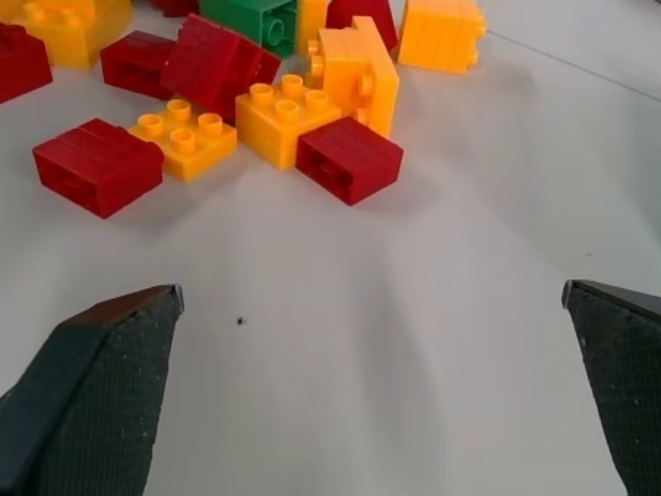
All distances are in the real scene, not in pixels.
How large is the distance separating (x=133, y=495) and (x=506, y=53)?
337mm

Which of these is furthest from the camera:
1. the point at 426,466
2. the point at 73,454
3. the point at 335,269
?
the point at 335,269

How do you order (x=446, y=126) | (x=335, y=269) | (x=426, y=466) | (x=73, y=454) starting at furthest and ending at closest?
(x=446, y=126)
(x=335, y=269)
(x=426, y=466)
(x=73, y=454)

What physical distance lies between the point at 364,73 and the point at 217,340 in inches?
5.42

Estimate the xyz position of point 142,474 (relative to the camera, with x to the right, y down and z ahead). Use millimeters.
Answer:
(-27, 33, 83)

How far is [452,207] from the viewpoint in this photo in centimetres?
23.5

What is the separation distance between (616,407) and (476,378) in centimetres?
9.0

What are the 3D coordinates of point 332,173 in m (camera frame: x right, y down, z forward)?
(0.001, -0.029, 0.226)

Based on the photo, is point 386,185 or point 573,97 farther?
point 573,97

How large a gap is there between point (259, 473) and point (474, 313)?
0.288 feet

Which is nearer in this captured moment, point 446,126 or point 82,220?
point 82,220

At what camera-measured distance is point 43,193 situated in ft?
0.699

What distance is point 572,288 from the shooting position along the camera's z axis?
0.101m

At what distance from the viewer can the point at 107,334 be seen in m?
0.075

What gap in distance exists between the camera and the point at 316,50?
0.266 m

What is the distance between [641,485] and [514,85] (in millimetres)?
276

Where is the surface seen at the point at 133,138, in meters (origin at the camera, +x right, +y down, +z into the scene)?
(-0.073, -0.041, 0.218)

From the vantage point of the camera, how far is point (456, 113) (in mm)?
290

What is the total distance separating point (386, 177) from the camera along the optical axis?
0.772 ft

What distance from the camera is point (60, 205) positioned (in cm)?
21.0

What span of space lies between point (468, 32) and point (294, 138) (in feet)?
0.438

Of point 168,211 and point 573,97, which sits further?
point 573,97

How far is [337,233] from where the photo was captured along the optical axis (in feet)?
0.716
